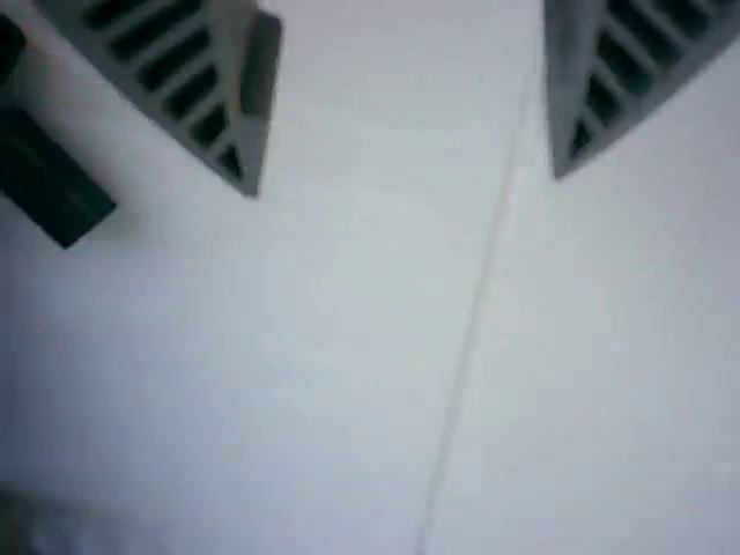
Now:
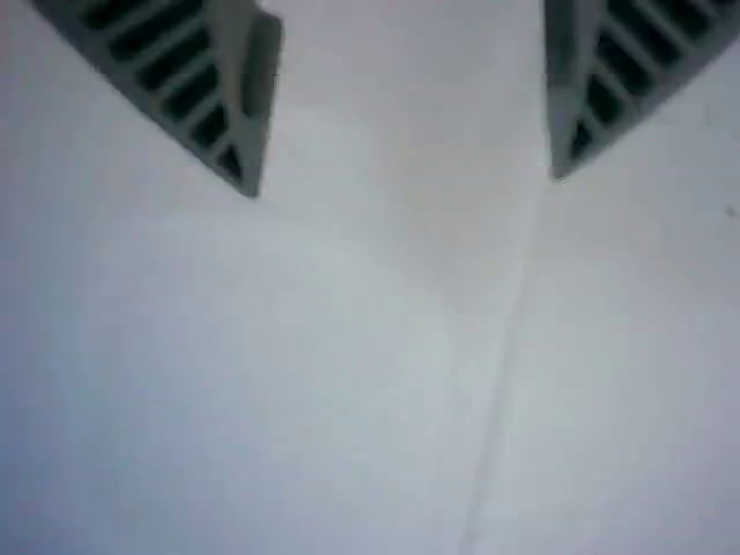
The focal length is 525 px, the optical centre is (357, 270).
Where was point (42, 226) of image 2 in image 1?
[106, 426]
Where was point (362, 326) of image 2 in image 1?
[314, 490]
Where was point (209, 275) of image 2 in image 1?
[214, 457]
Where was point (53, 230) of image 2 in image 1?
[113, 429]
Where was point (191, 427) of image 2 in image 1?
out of view
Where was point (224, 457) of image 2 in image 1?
out of view
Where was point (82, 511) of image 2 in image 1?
out of view
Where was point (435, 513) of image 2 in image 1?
out of view
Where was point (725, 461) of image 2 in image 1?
out of view
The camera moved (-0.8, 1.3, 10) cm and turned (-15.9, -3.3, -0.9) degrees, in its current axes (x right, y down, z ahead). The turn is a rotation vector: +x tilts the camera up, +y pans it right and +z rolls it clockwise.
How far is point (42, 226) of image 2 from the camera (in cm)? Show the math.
Match in image 1: (106, 426)
Lens distortion: small
Without the rotation = (106, 426) rotated by (15.9, 3.3, 0.9) degrees = (150, 271)
Shift in x = 150 - 42 = 108 px
Pixels from centre = 150 - 357 = -207 px
Depth = (focal length * move right - pixels from centre * move ahead) / shift = (525 * (-0.8) - (-207) * 10) / 108 = (-420 - (-2070)) / 108 = 1650 / 108 = 15.3 cm
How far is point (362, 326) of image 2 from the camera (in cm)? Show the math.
Match in image 1: (314, 490)
Lens distortion: small
Without the rotation = (314, 490) rotated by (15.9, 3.3, 0.9) degrees = (344, 332)
Shift in x = 344 - 362 = -18 px
Pixels from centre = 344 - 357 = -13 px
Depth = (focal length * move right - pixels from centre * move ahead) / shift = (525 * (-0.8) - (-13) * 10) / (-18) = (-420 - (-130)) / (-18) = -290 / (-18) = 16.1 cm
